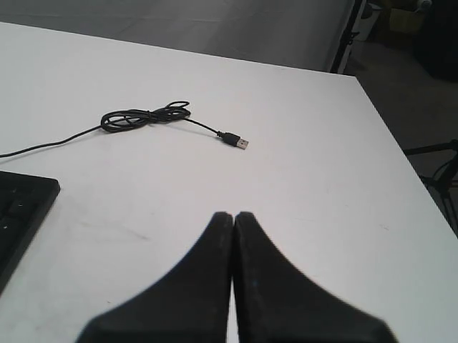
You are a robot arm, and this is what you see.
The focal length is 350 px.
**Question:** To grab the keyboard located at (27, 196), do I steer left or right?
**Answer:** left

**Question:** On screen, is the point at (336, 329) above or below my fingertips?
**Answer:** below

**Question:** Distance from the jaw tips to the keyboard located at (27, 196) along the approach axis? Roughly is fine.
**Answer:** 6 in

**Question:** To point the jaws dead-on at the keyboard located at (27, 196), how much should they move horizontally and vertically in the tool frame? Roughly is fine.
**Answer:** 6 in to the left, then 2 in down

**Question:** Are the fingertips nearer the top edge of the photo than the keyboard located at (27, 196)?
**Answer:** no

